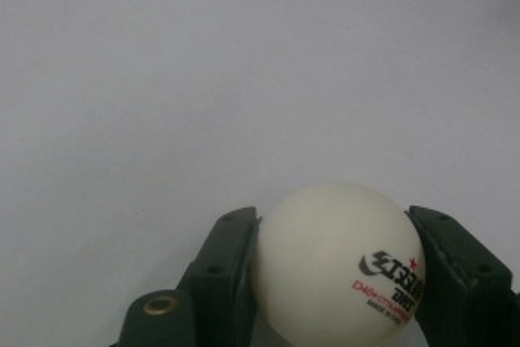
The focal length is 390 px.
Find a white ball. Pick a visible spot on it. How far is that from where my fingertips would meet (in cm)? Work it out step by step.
Where the fingertips would meet: pixel (328, 240), depth ≈ 11.4 cm
White ball: pixel (338, 263), depth ≈ 6.6 cm
Ahead = object depth - fingertip depth = 6.6 - 11.4 = -4.8 cm
Right of the fingertips ≈ -0.2 cm
Down from the fingertips ≈ 0.1 cm
Total distance = √(ahead² + right² + down²) = √((-4.8)² + (-0.2)² + 0.1²) = 4.8 cm
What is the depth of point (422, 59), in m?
0.168
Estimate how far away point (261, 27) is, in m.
0.169
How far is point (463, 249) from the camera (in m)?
0.072
